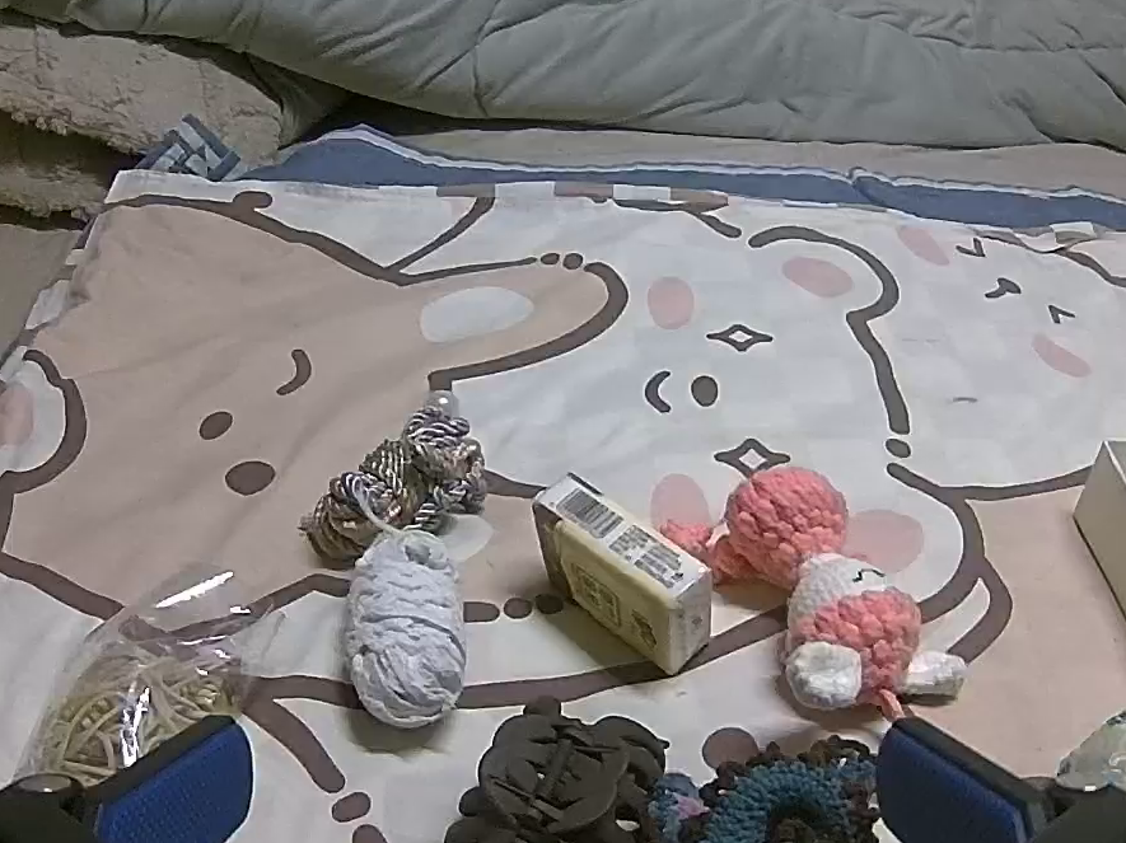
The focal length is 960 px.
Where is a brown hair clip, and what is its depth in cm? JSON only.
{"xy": [547, 823], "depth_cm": 29.1}
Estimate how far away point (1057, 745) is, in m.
0.351
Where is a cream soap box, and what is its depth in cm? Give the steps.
Pixel: (621, 574)
Opposite edges: (535, 501), (710, 640)
Size in the image = √((710 − 535)² + (640 − 501)²) = 223 px
Physical size ≈ 9.0 cm
Depth = focal length × physical size ÷ size in the image = 960 × 9.0 ÷ 223 = 38.7 cm
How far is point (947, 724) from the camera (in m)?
0.359
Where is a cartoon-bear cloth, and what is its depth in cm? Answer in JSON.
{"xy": [340, 286], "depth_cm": 57.0}
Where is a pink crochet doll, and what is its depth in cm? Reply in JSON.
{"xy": [822, 579], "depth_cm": 36.3}
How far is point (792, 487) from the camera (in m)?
0.384
